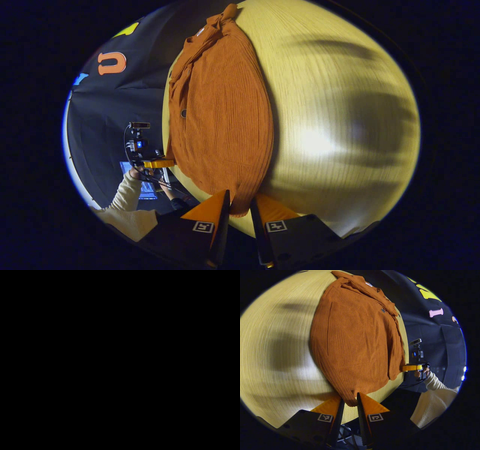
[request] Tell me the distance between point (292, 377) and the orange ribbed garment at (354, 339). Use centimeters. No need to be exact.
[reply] I get 12 cm.
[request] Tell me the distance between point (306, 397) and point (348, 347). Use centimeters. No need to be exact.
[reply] I get 11 cm.
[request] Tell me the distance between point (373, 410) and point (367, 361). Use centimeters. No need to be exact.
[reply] I get 12 cm.
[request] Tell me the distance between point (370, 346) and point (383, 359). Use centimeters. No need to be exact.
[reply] I get 8 cm.
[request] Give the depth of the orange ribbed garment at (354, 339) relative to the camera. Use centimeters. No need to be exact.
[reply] It's 14 cm away.
